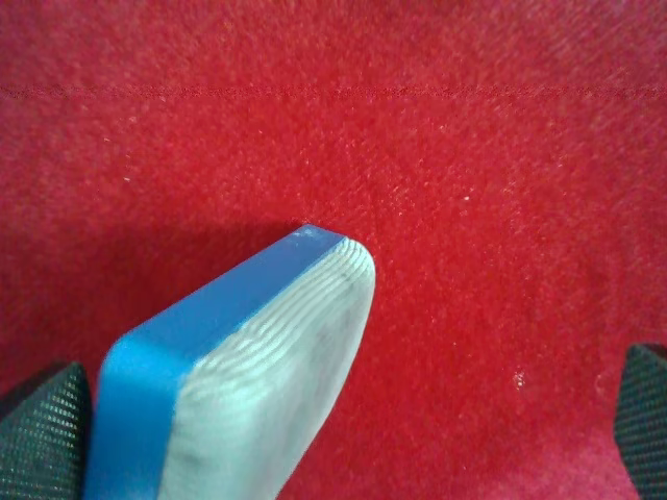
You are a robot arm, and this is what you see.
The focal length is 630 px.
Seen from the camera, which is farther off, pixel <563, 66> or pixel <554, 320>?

pixel <554, 320>

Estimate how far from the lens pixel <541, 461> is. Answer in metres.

about 0.249 m

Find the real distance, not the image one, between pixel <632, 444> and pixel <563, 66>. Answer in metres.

about 0.125 m

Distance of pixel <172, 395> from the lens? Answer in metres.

about 0.100 m

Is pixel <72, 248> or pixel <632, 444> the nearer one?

pixel <632, 444>

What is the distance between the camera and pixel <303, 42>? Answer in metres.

about 0.187 m

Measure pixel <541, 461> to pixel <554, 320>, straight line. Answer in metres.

about 0.061 m

